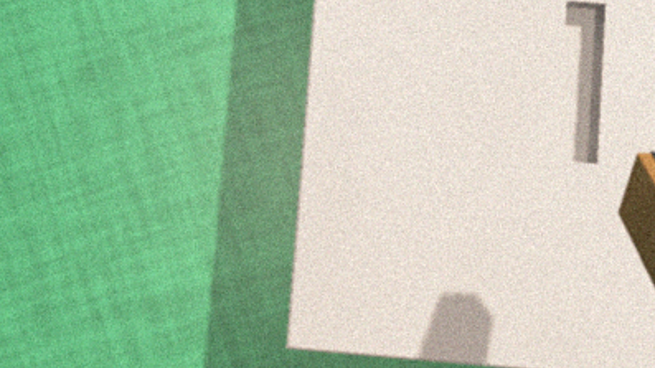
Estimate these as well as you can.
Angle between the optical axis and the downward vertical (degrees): 2
